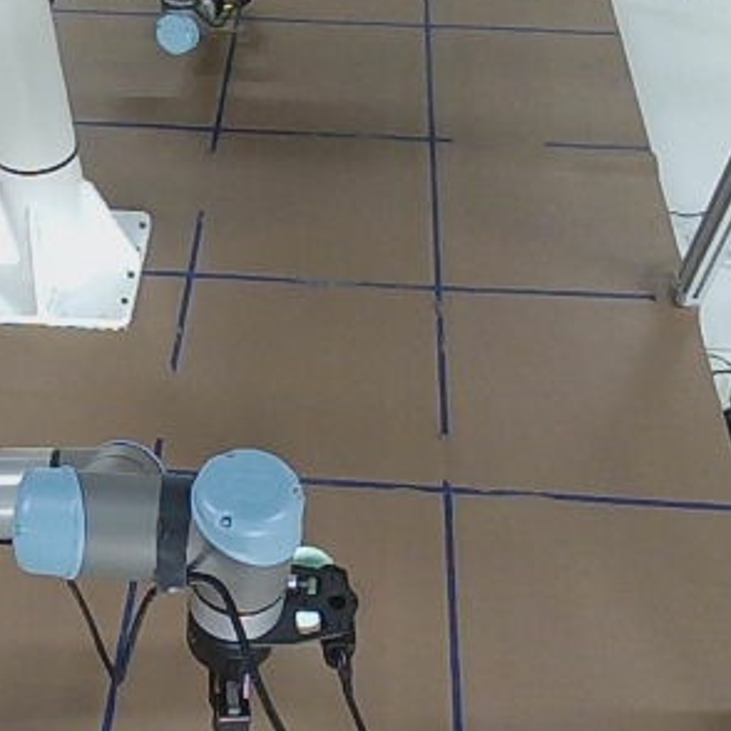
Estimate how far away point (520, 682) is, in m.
1.083
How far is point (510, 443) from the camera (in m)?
1.289
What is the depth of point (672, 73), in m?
2.028
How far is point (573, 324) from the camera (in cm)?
142.0
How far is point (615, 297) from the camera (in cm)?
145.8
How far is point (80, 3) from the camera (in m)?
1.965
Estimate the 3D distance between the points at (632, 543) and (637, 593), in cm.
7.4
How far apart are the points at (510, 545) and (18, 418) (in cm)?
70.4
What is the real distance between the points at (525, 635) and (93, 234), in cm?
86.8
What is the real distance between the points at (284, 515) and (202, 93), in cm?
144.4
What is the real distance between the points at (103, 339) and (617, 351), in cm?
78.2
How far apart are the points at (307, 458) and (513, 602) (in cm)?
33.7
